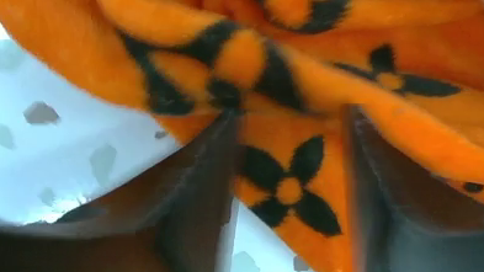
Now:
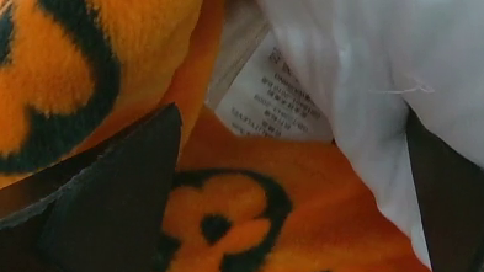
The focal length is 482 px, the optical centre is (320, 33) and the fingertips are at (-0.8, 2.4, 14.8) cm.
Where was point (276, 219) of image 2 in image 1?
out of view
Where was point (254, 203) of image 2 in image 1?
out of view
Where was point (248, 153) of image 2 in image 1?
out of view
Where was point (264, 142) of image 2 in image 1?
out of view
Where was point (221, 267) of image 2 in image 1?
[309, 8]
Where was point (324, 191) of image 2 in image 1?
out of view
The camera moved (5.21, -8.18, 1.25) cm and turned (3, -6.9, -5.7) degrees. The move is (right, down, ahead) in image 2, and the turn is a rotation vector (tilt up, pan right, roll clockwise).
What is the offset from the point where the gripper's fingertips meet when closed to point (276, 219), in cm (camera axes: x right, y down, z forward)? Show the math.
Match in image 1: out of view, so can't triangulate
Depth ≈ 17.1 cm
Right of the camera = (x - centre x) · depth / focal length = (276 - 320) · 17.1 / 482 = -1.6 cm
Down from the camera = (y - centre y) · depth / focal length = (219 - 33) · 17.1 / 482 = 6.6 cm
Offset = (right, down, depth) - fingertips = (-1.6, 6.6, 17.1) - (-0.8, 2.4, 14.8) = (-0.8, 4.2, 2.3) cm
Would closing now pinch that exact spot? no
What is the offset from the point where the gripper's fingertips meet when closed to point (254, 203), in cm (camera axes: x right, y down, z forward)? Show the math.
Match in image 1: out of view, so can't triangulate
Depth ≈ 17.0 cm
Right of the camera = (x - centre x) · depth / focal length = (254 - 320) · 17.0 / 482 = -2.3 cm
Down from the camera = (y - centre y) · depth / focal length = (203 - 33) · 17.0 / 482 = 6.0 cm
Offset = (right, down, depth) - fingertips = (-2.3, 6.0, 17.0) - (-0.8, 2.4, 14.8) = (-1.5, 3.6, 2.2) cm
Would closing now pinch that exact spot? no
